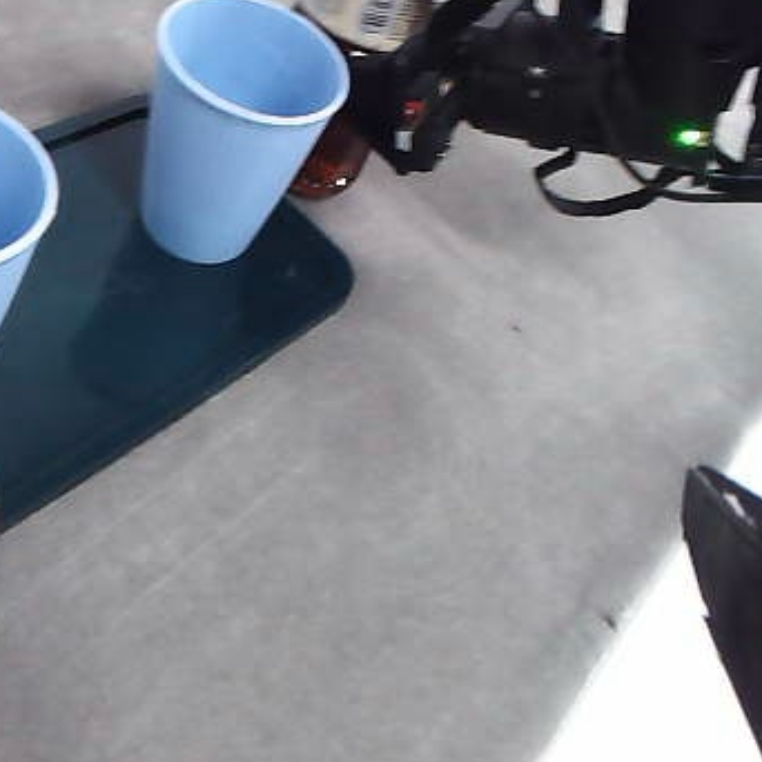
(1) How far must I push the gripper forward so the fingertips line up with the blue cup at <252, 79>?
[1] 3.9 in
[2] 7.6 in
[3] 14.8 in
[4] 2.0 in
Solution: 3
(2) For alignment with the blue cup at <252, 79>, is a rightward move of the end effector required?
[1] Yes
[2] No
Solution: 2
